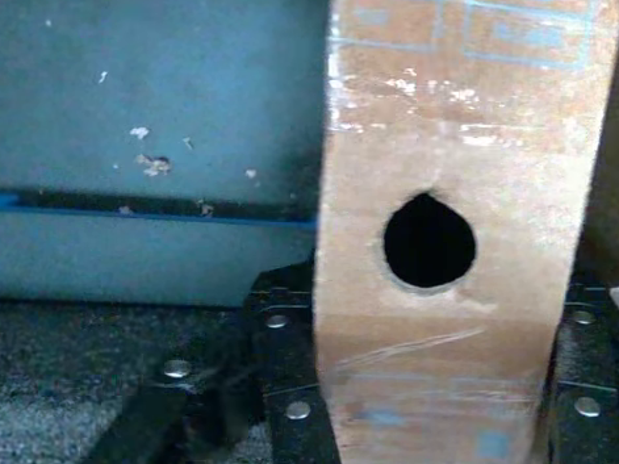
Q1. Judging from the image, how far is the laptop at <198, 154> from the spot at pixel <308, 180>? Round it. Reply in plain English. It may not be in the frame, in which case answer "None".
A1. None

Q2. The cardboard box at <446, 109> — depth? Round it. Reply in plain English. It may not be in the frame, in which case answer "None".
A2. The cardboard box at <446, 109> sits about 10 centimetres away.

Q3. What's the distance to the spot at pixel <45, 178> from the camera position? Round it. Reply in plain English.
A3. It's about 25 centimetres away.

